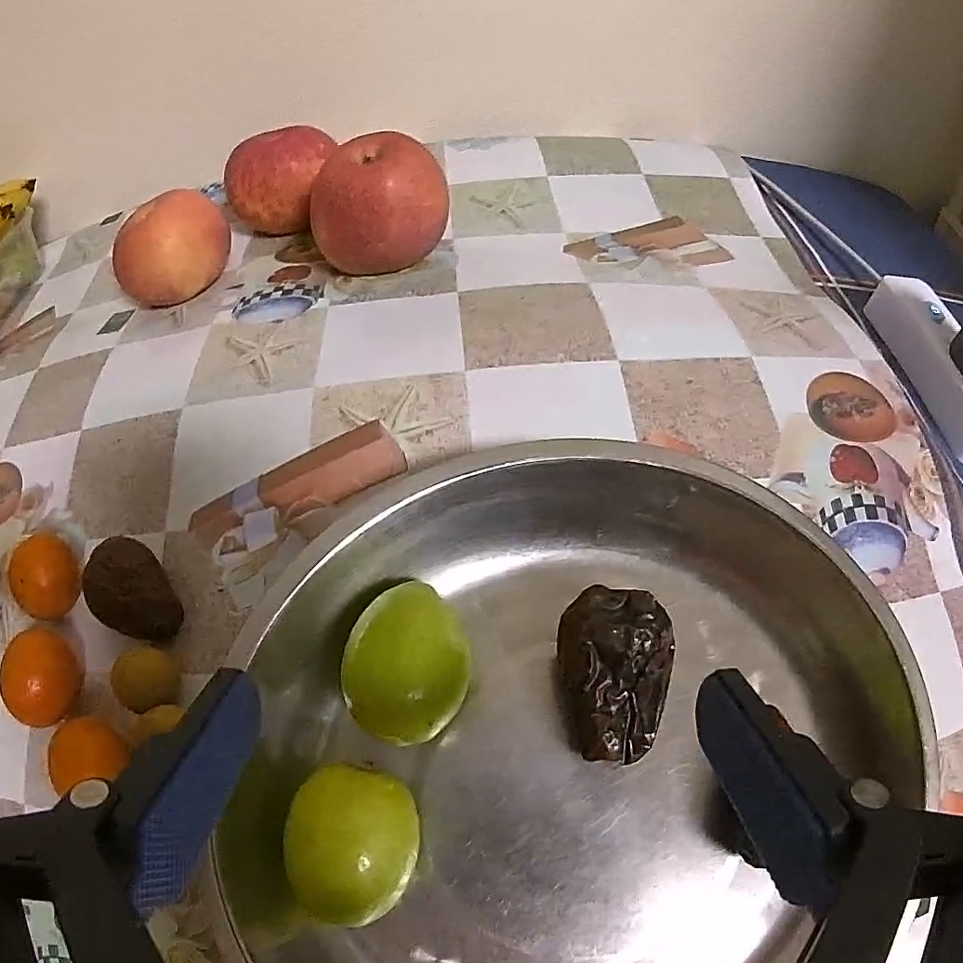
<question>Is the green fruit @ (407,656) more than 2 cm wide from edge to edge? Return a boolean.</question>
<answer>True</answer>
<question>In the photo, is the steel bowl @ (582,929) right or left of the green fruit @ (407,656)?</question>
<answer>Right</answer>
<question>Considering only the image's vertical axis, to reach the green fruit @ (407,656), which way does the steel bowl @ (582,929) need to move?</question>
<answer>Up</answer>
